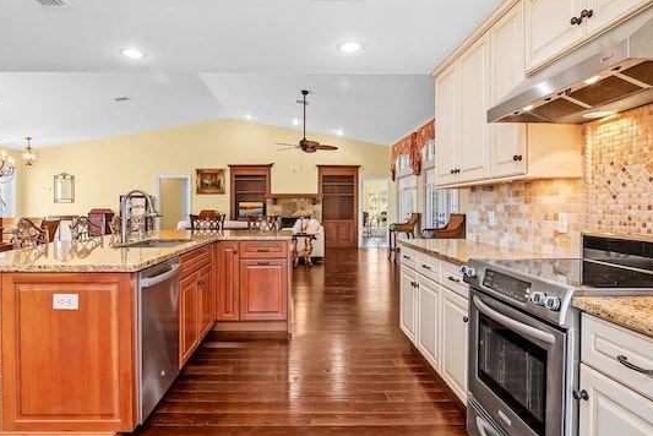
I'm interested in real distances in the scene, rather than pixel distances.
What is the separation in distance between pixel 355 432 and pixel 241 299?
1.84 metres

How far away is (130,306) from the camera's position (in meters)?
1.91

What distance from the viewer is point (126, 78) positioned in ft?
22.2

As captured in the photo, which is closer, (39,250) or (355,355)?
(39,250)

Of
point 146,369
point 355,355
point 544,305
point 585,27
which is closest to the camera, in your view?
point 544,305

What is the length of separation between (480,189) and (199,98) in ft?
23.9

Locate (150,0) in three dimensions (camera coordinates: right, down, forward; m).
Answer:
(-0.98, -1.21, 2.18)

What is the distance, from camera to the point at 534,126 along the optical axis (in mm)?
2227

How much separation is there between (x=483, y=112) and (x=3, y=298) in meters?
2.82

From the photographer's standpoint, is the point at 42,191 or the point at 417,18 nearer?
the point at 417,18

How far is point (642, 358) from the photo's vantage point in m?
1.08

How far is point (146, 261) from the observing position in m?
2.01

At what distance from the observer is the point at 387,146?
37.7 feet

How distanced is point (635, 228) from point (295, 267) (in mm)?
6220

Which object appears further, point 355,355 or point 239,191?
point 239,191

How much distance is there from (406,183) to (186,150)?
618 centimetres

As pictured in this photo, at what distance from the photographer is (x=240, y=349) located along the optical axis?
130 inches

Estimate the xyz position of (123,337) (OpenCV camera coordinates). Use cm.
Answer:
(-97, 57, 190)

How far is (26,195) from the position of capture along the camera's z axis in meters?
11.1

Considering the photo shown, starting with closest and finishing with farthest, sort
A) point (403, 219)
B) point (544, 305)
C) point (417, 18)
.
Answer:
1. point (544, 305)
2. point (417, 18)
3. point (403, 219)

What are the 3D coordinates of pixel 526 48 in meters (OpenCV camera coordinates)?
(1.04, -0.89, 2.11)

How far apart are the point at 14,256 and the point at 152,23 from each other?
1588 mm

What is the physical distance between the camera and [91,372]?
189 centimetres
